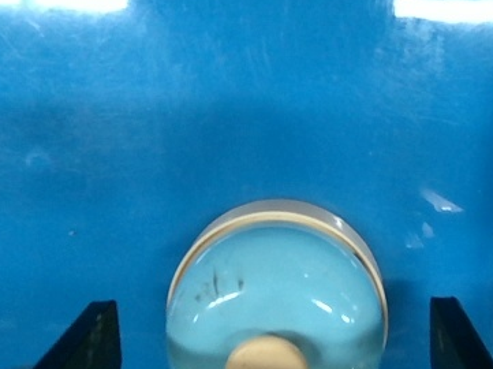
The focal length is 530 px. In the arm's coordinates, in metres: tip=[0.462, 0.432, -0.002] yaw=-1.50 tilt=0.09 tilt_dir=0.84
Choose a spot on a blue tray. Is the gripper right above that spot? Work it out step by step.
Blue tray: pixel (161, 10)
Spot straight below the gripper: (274, 308)
Gap right in the image ≈ -0.032 m
Gap up in the image ≈ 0.091 m
Image right, in the arm's axes = (cos(yaw), sin(yaw)) = (cos(-1.50), sin(-1.50)) = (0.071, -0.997)
Image up, in the arm's axes = (-sin(yaw), cos(yaw)) = (0.997, 0.071)
Move = gap right * image right + gap up * image up = -0.032 * (0.071, -0.997) + 0.091 * (0.997, 0.071) = (0.088, 0.038) m
Goal = tip + move = (0.462, 0.432) + (0.088, 0.038) = (0.550, 0.470) m
Length of the move = sqrt(0.088^2 + 0.038^2) = 0.096 m
Lined up (within 0.02 m)? 0.096 >= 0.02, so no
